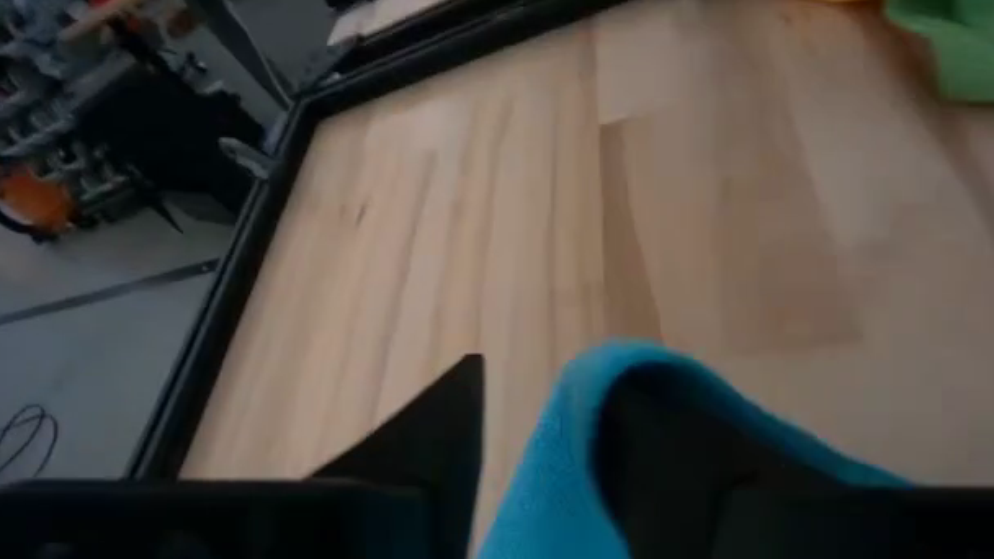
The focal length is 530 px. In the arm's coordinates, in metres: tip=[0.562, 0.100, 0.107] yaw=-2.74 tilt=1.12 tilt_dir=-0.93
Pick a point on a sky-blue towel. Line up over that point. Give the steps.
Sky-blue towel: pixel (582, 422)
Going straight down, the gripper lands at: (663, 523)
Gap right in the image ≈ 0.004 m
Gap up in the image ≈ -0.007 m (measured parallel to the ground, though from here the point appears above the landing spot)
Image right, in the arm's axes = (cos(yaw), sin(yaw)) = (cos(-2.74), sin(-2.74)) = (-0.920, -0.391)
Image up, in the arm's axes = (-sin(yaw), cos(yaw)) = (0.391, -0.920)
Move = gap right × image right + gap up × image up = 0.004 × (-0.920, -0.391) + (-0.007) × (0.391, -0.920) = (-0.006, 0.005) m
New position = tip + move = (0.562, 0.100) + (-0.006, 0.005) = (0.556, 0.105) m
Distance to move = √((-0.006)² + 0.005²) = 0.008 m
Lined up before the move (within 0.02 m)? 0.008 < 0.02, so yes
